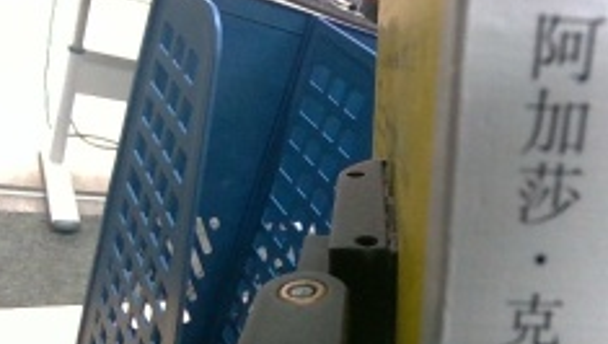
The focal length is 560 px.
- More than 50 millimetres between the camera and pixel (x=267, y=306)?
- yes
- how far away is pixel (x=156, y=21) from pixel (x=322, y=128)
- 9.3 centimetres
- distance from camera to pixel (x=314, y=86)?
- 31.4 centimetres
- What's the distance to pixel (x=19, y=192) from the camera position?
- 161.4 centimetres
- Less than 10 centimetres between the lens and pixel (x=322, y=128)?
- no
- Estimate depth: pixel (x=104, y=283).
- 32.0 centimetres
